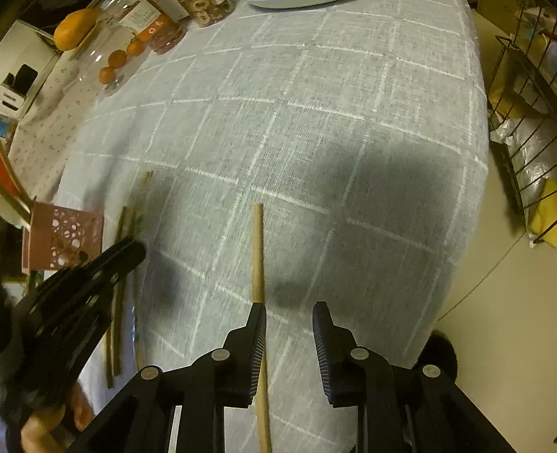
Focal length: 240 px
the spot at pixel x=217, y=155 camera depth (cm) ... 18.1
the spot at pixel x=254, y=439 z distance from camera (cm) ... 13.2
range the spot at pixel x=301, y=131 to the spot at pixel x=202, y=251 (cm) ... 11.2
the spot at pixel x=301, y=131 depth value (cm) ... 15.9
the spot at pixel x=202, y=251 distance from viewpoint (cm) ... 17.1
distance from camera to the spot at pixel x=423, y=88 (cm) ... 13.1
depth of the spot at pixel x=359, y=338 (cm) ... 12.4
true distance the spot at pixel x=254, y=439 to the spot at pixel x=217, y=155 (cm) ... 22.9
